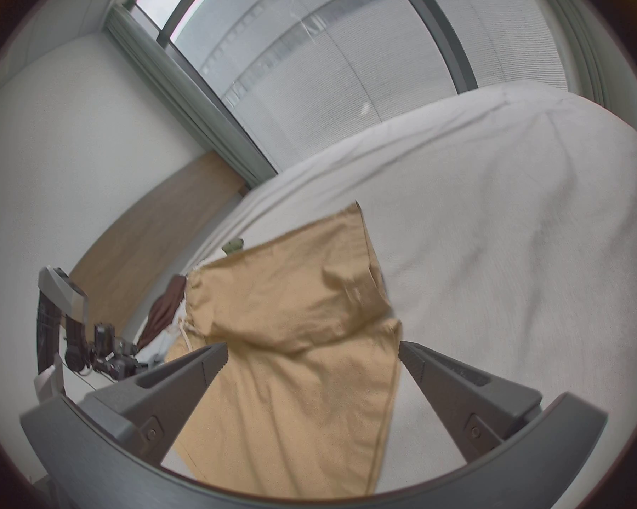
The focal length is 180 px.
Query: Which is the more faraway one, the surface at (426, 179) or the surface at (431, 265)?
A. the surface at (426, 179)
B. the surface at (431, 265)
Result: A
Query: how far away is the surface at (345, 275) from the surface at (403, 132)
A. 0.56 metres
B. 0.29 metres
Result: A
Query: Depth of the surface at (345, 275) from the viewer?
A. 0.20 metres
B. 0.31 metres
C. 0.12 metres
D. 0.08 metres
Result: A
